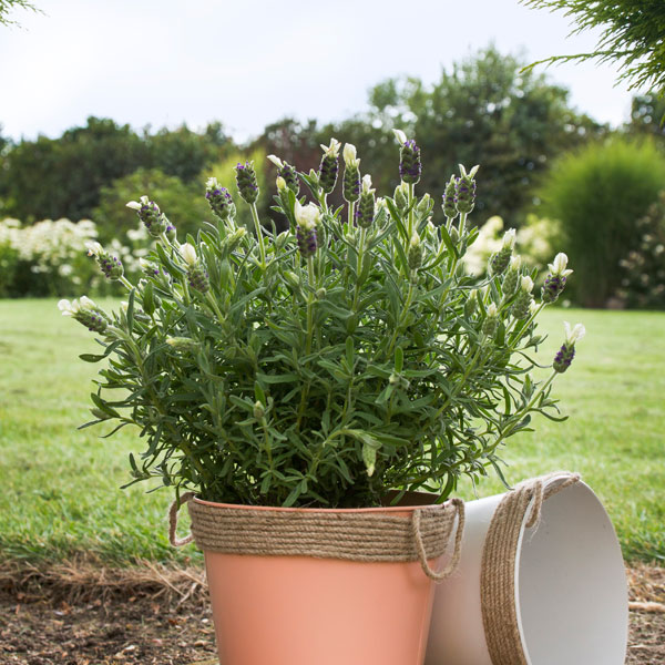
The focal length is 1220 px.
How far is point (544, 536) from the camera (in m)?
1.131
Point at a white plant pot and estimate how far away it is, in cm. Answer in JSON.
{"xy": [541, 587], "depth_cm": 112.7}
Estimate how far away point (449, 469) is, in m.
0.996
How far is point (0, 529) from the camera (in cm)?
148.1
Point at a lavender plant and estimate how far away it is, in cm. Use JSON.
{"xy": [321, 344], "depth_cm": 94.3}
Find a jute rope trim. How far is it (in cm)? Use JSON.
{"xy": [326, 532], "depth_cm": 92.2}
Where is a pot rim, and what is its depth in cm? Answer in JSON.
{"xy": [323, 510], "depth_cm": 92.6}
